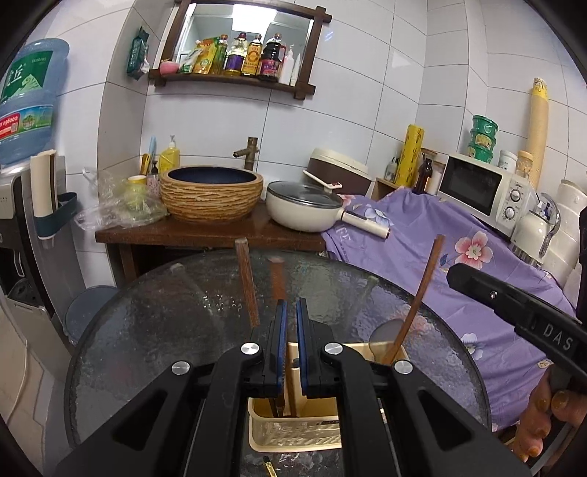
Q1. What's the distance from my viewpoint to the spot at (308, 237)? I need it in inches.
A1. 30.1 in

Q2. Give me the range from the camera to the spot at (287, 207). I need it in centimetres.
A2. 72.2 cm

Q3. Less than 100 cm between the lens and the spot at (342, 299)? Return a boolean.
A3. True

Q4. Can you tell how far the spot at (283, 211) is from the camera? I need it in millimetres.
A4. 737 mm

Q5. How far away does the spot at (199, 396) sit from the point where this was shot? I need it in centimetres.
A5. 6.4 cm

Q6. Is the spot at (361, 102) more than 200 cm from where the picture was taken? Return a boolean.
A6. False

